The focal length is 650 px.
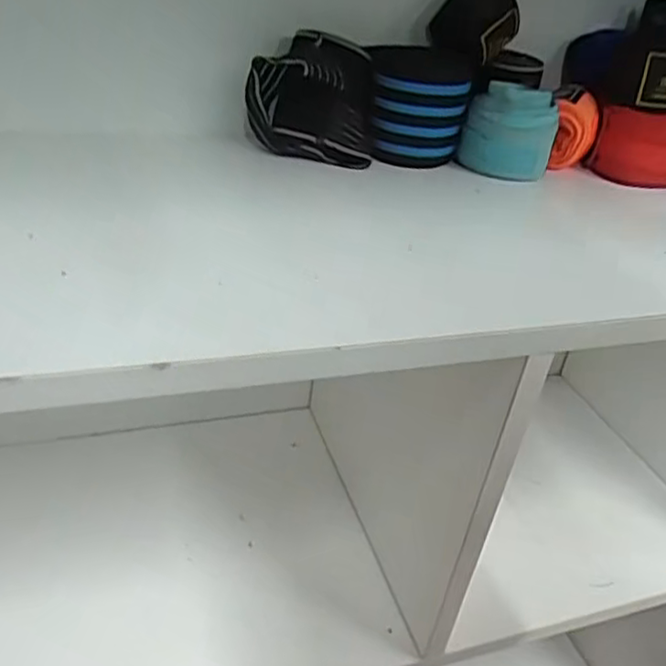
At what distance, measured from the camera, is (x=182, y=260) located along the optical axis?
20.46 inches

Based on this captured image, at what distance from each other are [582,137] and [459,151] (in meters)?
0.106

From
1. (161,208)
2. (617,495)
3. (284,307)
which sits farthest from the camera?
(617,495)

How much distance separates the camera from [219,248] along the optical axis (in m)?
0.516

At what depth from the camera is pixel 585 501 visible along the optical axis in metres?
0.661

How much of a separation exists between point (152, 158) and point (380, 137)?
177 mm

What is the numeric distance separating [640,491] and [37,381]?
619 millimetres

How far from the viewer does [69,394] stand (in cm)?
27.2

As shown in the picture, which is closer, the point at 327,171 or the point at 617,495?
the point at 327,171

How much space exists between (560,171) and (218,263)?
302 millimetres

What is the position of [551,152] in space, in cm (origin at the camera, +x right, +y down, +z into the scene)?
(18.0, -14.9, 53.8)

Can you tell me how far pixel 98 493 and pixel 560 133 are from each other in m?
0.493

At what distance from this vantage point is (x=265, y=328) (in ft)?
1.842

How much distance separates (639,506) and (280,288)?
0.433 meters

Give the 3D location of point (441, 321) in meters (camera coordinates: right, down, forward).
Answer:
(0.086, -0.009, 0.519)

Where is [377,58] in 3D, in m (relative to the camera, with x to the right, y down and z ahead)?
(0.037, -0.232, 0.550)

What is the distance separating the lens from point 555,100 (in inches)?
20.77

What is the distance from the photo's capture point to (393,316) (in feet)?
1.755

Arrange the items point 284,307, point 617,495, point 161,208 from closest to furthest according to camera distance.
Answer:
1. point 161,208
2. point 284,307
3. point 617,495

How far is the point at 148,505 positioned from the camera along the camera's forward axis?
57.3cm

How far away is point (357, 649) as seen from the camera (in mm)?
518

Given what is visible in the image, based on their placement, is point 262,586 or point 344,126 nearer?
point 344,126

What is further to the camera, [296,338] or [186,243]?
[296,338]
